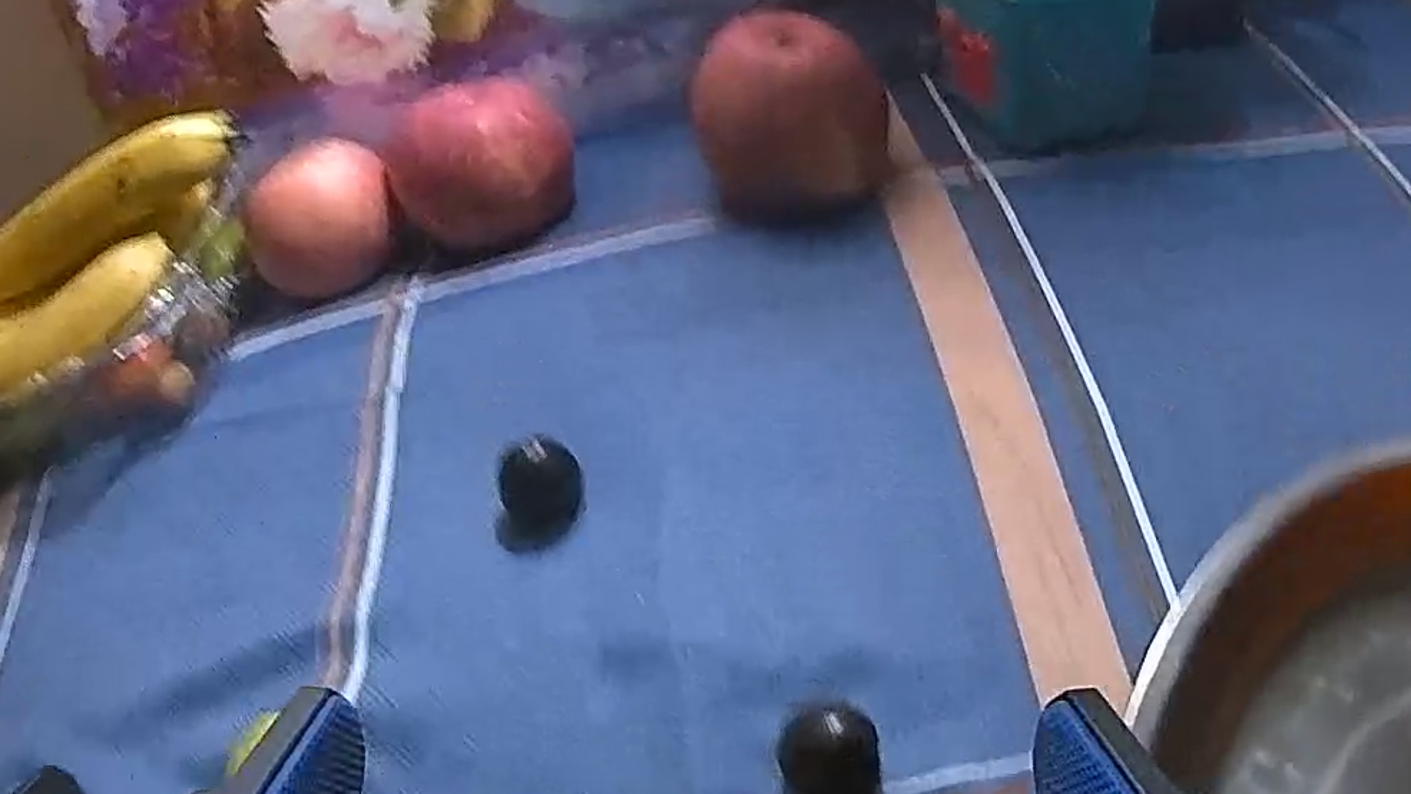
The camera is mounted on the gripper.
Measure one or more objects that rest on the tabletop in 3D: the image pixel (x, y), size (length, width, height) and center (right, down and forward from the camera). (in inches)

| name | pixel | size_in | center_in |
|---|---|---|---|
| black round fruit | [540, 489] | [1.0, 0.7, 0.8] | [-2.0, 1.1, 10.2] |

